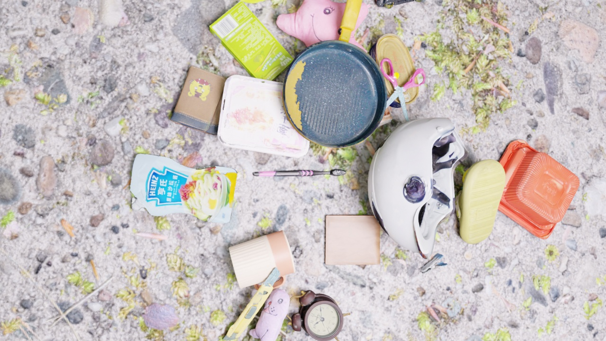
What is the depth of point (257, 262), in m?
0.773
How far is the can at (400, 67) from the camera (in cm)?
89.4
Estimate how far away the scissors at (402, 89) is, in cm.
85.9
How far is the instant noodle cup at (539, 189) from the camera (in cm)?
92.7
